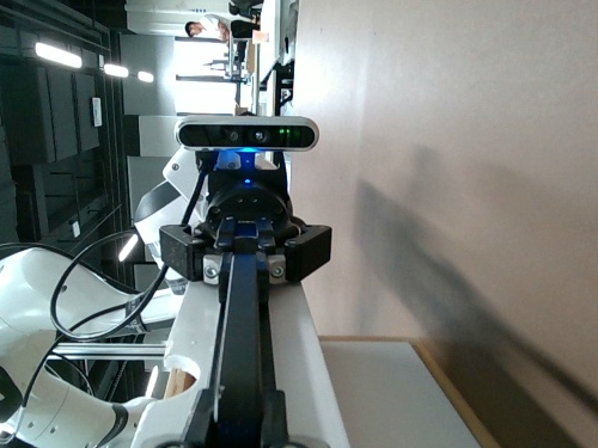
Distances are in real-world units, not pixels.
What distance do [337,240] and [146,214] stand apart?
329 millimetres

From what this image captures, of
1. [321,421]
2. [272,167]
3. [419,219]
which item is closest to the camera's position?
[321,421]

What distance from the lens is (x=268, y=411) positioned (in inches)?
5.43

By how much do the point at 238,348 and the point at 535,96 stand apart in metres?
0.211

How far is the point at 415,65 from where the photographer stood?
1.412 feet

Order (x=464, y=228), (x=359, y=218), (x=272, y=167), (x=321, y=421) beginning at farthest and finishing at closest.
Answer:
(x=359, y=218) → (x=272, y=167) → (x=464, y=228) → (x=321, y=421)

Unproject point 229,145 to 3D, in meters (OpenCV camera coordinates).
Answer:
(-0.052, -0.058, 0.342)

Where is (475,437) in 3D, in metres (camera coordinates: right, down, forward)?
(0.108, 0.131, 0.280)

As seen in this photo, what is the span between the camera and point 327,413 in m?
0.171

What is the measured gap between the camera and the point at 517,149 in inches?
10.78

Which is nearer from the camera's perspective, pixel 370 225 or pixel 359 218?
pixel 370 225

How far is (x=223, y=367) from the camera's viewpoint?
148 millimetres

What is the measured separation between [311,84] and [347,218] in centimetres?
46.9

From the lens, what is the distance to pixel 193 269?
296 mm

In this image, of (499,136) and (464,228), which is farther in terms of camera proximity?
(464,228)

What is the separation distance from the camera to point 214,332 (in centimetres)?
23.4

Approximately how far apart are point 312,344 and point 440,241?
0.611 feet

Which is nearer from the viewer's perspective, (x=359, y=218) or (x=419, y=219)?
(x=419, y=219)

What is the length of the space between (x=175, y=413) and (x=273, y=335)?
2.71 inches

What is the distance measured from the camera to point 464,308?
1.071ft

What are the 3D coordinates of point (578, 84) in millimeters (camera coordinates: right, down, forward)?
(131, -66, 228)

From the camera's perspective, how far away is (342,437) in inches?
6.30

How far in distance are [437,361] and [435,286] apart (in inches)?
2.35
